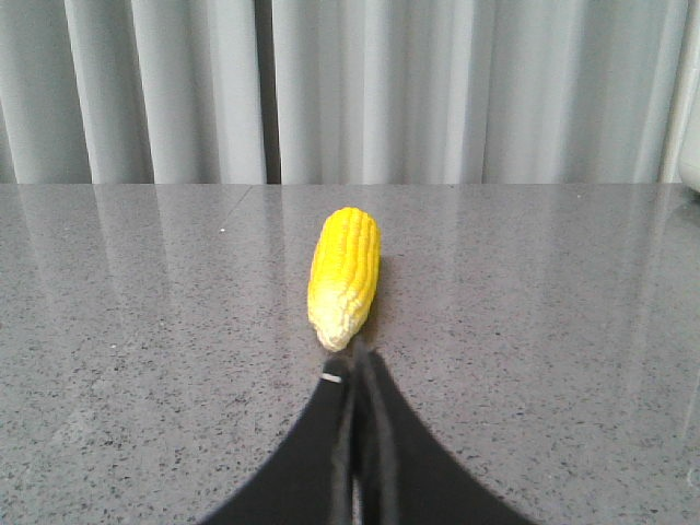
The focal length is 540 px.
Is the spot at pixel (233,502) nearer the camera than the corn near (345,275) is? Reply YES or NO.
YES
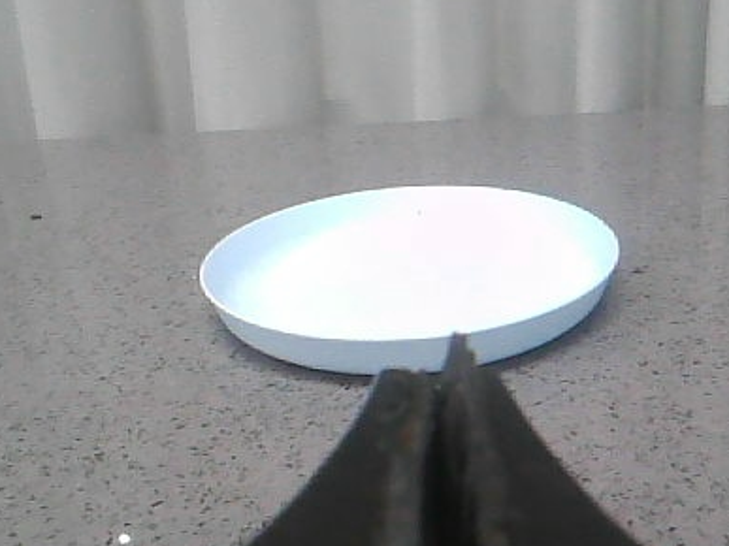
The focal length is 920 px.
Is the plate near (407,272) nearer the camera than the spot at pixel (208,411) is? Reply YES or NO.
NO
